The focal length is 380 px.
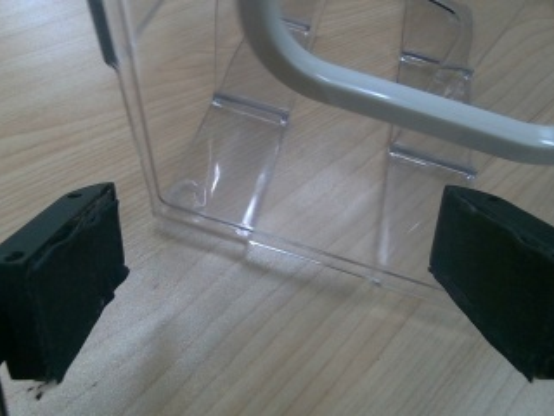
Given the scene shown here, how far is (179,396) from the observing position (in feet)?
0.425

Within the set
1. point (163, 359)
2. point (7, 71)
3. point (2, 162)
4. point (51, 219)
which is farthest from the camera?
point (7, 71)

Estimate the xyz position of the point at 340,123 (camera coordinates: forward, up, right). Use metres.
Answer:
(0.207, 0.046, 0.034)

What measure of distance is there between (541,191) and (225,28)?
0.664ft

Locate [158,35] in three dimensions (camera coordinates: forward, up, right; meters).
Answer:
(0.219, 0.103, -0.071)

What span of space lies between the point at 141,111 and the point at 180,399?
13.6 centimetres

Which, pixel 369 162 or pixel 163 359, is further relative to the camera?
pixel 369 162

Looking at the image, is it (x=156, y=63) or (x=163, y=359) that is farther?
(x=156, y=63)

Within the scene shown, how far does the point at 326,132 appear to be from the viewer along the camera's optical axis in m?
0.203

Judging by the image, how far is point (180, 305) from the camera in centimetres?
14.5

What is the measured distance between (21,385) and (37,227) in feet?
0.265

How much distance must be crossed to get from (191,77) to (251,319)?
0.136 m

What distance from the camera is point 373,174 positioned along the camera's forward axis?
0.636 feet

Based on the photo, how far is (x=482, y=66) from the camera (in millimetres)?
256

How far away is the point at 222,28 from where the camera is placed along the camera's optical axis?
0.232m

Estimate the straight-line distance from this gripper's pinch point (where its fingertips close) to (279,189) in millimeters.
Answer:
68

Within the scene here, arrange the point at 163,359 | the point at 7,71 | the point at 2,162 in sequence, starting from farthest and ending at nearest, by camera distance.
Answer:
the point at 7,71, the point at 2,162, the point at 163,359

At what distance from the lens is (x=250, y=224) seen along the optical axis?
16.8 cm

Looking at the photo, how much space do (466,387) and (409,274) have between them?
47 mm

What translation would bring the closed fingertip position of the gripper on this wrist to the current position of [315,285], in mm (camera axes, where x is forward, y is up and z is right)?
(47, -30, 13)

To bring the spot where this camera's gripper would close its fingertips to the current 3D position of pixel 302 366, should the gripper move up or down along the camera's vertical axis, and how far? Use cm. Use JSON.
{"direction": "down", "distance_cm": 5.8}

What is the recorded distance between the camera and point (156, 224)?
0.525 feet

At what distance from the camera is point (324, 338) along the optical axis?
14.9 cm

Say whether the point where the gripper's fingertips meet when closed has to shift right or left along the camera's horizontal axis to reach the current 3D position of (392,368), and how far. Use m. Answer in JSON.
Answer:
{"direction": "right", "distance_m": 0.041}

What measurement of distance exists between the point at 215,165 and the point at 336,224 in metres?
0.064

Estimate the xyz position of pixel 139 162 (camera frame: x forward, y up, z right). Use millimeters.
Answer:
(174, 22, -65)
